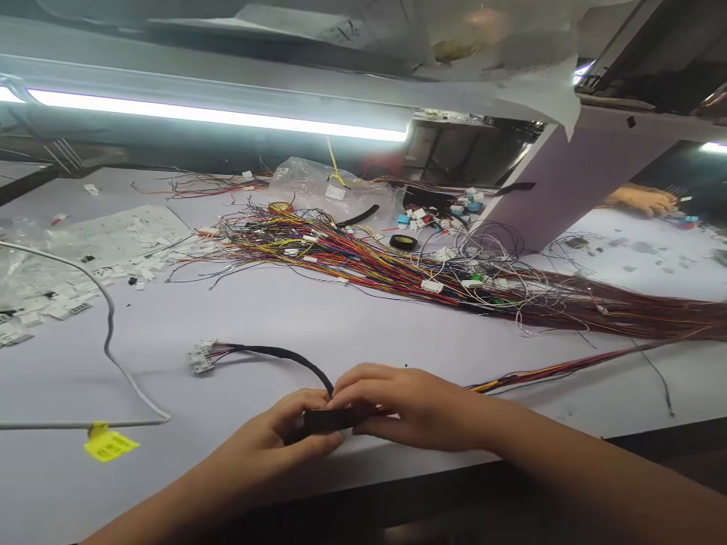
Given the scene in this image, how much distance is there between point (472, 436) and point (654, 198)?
1247 millimetres

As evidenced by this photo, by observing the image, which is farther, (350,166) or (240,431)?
(350,166)

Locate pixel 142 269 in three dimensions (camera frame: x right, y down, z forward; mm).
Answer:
(-378, -7, 419)

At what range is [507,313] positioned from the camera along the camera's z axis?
1.390 feet

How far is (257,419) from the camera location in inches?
8.45

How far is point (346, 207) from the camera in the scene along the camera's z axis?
62.1 cm

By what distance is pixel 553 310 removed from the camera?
440 mm

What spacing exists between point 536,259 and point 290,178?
2.233 ft

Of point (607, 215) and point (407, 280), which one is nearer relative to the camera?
point (407, 280)

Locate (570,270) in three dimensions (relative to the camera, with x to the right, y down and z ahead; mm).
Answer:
(499, -7, 565)

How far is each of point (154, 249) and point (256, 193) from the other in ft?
1.060

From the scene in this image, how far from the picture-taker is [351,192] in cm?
64.9

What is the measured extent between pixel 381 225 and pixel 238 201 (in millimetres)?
380

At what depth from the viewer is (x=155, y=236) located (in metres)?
0.480

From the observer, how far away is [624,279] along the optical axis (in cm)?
56.3

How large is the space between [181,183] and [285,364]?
27.50 inches

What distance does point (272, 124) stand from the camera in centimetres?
22.4

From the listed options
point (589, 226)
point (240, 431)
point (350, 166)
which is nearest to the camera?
point (240, 431)

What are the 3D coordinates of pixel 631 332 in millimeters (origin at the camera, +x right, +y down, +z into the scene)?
(499, 147, 434)

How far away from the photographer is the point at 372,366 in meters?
0.226

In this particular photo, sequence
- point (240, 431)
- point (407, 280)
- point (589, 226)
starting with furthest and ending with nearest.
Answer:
point (589, 226) > point (407, 280) > point (240, 431)

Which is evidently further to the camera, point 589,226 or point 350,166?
point 350,166

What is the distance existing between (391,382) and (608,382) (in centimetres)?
38.4
